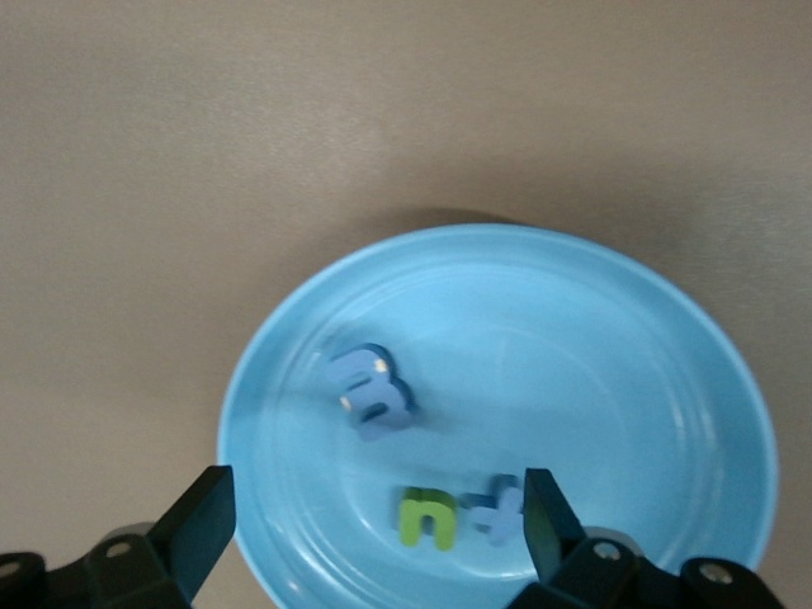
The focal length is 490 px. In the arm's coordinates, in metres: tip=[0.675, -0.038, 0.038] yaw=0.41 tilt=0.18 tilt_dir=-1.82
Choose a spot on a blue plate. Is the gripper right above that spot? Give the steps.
Blue plate: at (542, 349)
Where the gripper would land: (394, 441)
Offset right in the picture ≈ 0.057 m
Offset up in the picture ≈ 0.041 m
Picture right, in the arm's axes = (cos(yaw), sin(yaw)) = (cos(0.41), sin(0.41)) = (0.917, 0.399)
Picture up, in the arm's axes = (-sin(yaw), cos(yaw)) = (-0.399, 0.917)
Move = offset right × picture right + offset up × picture up = 0.057 × (0.917, 0.399) + 0.041 × (-0.399, 0.917) = (0.036, 0.060) m
New position = tip + move = (0.675, -0.038) + (0.036, 0.060) = (0.711, 0.022) m
Length of the move = √(0.036² + 0.060²) = 0.070 m
Lined up (within 0.02 m)? 0.070 ≥ 0.02, so no
